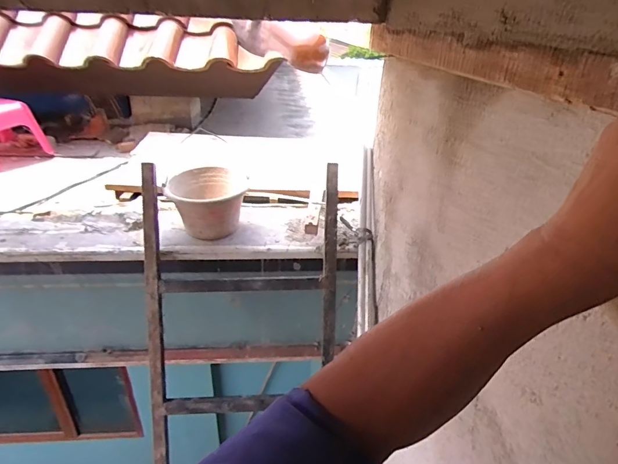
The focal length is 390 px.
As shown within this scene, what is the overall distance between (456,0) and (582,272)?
52.6cm

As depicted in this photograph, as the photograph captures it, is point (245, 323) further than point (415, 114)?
Yes

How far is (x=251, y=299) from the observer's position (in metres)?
1.406

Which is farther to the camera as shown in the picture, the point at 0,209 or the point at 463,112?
the point at 0,209

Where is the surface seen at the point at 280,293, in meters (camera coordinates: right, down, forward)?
(-0.104, 0.225, 1.431)

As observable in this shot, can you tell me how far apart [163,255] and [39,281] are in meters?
0.442

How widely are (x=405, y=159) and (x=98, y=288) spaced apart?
1.088 m

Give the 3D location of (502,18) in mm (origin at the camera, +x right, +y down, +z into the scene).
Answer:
(229, -252, 467)

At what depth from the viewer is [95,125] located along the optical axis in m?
2.374

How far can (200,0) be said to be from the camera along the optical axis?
91.6cm

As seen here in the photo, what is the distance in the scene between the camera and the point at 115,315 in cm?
146.7

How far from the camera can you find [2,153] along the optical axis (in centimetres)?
165.4

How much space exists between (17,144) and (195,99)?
43.33 inches

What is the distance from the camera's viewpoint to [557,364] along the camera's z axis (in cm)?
44.0

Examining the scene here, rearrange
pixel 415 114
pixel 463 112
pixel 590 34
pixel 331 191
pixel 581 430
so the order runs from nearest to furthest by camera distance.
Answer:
pixel 590 34
pixel 581 430
pixel 463 112
pixel 415 114
pixel 331 191

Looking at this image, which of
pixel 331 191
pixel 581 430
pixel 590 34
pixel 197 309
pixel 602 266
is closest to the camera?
pixel 602 266

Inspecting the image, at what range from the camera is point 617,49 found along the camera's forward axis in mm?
317

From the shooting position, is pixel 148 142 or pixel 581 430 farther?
pixel 148 142

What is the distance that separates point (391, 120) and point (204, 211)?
58.8 cm

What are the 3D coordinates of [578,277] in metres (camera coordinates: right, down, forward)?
(0.141, 0.024, 0.206)

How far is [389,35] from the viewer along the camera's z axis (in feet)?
2.908

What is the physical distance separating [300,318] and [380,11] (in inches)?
41.84

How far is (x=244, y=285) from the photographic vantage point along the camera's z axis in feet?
4.079
